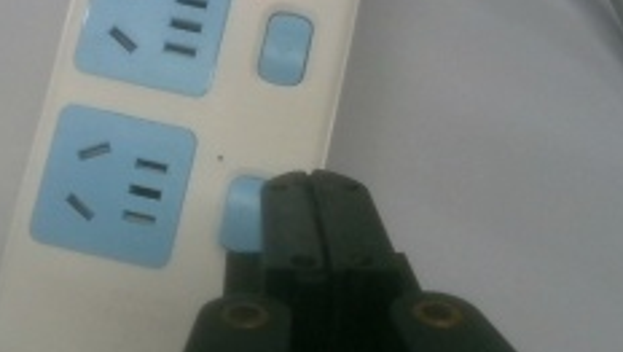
am i right that the spot at (200,200) is further from camera than the spot at (610,71)
no

am i right that the spot at (559,296) is further from camera than the spot at (259,329)
yes

am i right that the spot at (468,151) is further from camera than the spot at (52,106)
yes

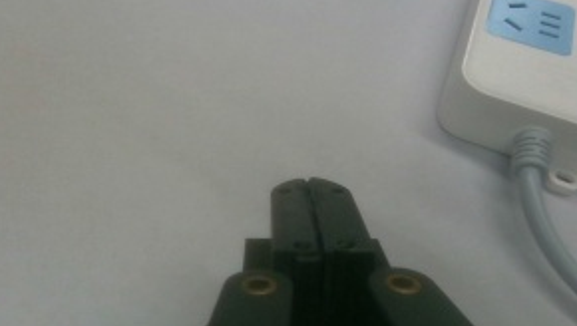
am i right that the spot at (331,96) is further from camera than the spot at (199,199)
yes

am i right that the spot at (168,30) is further from camera than the spot at (351,150)
yes

